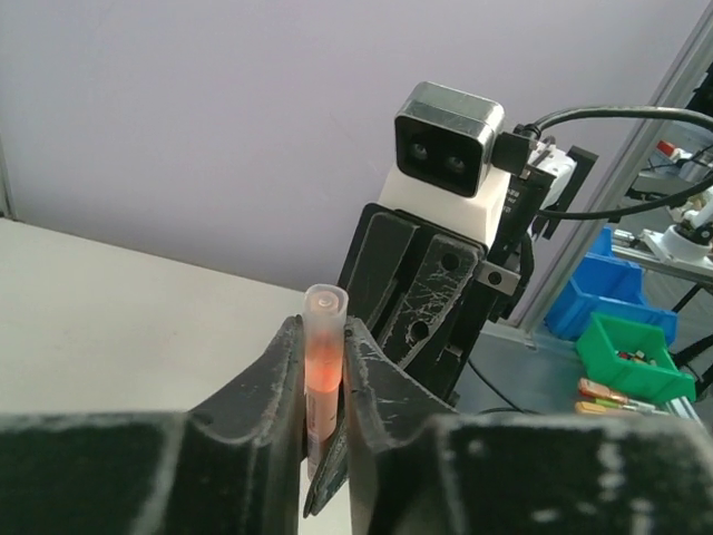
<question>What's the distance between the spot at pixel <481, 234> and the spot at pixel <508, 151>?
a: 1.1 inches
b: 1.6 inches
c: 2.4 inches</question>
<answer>b</answer>
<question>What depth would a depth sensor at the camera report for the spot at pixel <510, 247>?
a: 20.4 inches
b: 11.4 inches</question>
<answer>b</answer>
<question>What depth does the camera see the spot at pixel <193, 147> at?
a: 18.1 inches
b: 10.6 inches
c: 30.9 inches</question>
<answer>c</answer>
